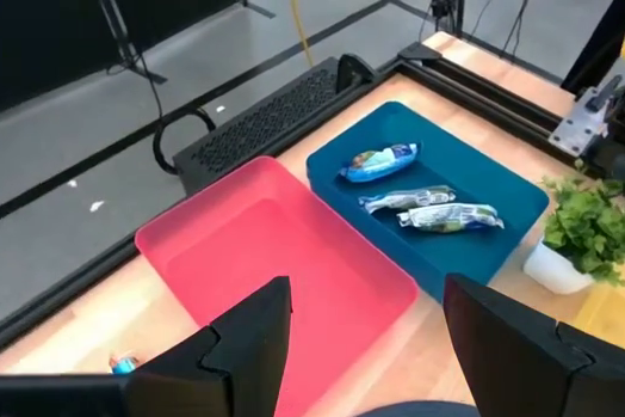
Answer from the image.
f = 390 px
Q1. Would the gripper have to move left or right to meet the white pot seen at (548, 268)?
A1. right

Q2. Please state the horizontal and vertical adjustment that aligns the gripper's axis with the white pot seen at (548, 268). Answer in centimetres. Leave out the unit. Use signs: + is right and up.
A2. [23.9, -14.8]

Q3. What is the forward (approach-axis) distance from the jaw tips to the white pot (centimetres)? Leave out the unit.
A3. 30.0

